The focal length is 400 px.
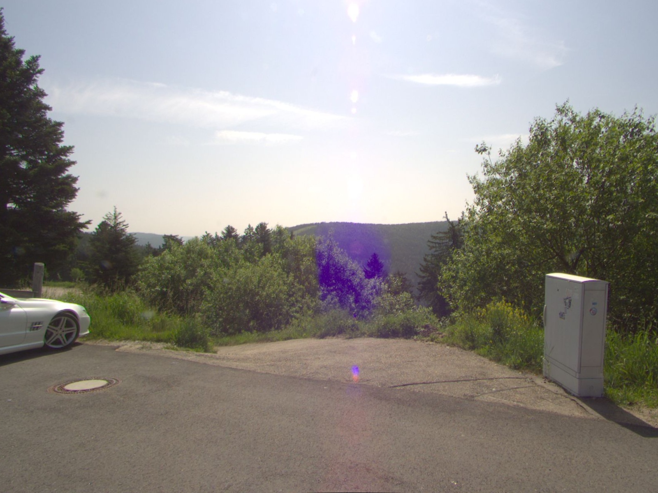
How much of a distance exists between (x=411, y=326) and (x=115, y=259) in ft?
86.4

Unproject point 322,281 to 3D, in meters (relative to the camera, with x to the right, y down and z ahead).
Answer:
(-0.28, 1.54, 18.36)

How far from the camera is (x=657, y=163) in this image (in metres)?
9.35

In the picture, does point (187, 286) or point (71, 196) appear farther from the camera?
point (187, 286)

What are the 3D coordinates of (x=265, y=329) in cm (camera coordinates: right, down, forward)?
(-248, 318, 1614)

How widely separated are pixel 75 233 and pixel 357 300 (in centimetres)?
1366

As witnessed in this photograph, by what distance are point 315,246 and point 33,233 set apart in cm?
1153

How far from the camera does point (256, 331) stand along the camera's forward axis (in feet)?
44.7

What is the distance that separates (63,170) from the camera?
18.1 m

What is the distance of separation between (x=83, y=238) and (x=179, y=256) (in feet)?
17.2

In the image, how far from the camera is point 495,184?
36.4 feet

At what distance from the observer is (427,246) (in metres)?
61.0

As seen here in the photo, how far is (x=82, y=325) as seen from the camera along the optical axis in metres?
7.76

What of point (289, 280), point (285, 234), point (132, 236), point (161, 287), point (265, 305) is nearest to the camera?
point (265, 305)

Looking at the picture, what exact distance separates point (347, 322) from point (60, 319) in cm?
558

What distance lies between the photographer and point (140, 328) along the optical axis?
917 centimetres

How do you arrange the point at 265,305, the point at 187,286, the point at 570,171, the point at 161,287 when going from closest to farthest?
the point at 570,171 < the point at 265,305 < the point at 187,286 < the point at 161,287

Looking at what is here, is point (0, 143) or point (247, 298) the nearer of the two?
point (247, 298)

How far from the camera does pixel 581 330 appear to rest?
4.43m

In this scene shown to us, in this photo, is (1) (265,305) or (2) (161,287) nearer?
(1) (265,305)

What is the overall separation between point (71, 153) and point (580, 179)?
20.3 m

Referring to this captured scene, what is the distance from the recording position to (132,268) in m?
28.9

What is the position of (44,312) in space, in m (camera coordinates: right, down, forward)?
(-4.71, 1.05, 6.96)
